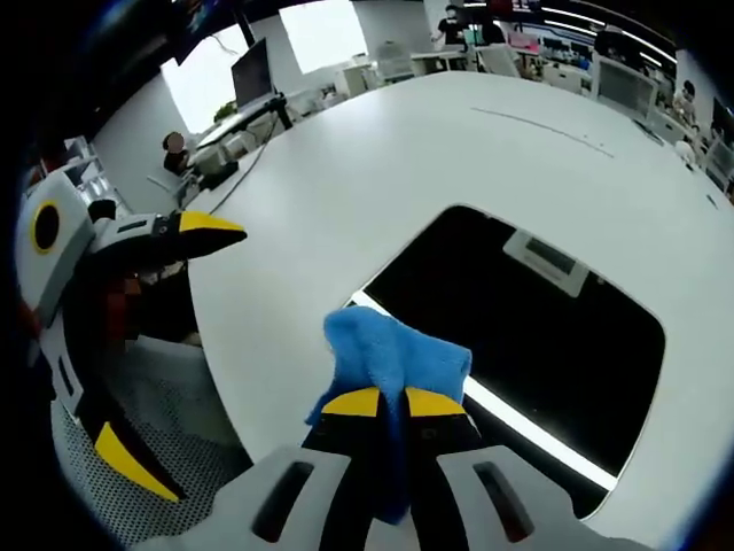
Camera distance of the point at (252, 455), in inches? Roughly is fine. Maybe 5 inches.
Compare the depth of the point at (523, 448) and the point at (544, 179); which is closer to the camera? The point at (523, 448) is closer.
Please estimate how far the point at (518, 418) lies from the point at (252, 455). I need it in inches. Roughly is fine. Around 7 inches.
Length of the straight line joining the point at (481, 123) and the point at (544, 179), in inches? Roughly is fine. 7 inches or so.
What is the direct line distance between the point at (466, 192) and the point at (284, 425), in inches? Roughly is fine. Best guess: 10 inches.
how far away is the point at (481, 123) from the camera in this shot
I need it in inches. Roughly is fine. It's roughly 13 inches from the lens.
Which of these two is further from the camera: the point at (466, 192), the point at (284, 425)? The more distant is the point at (466, 192).
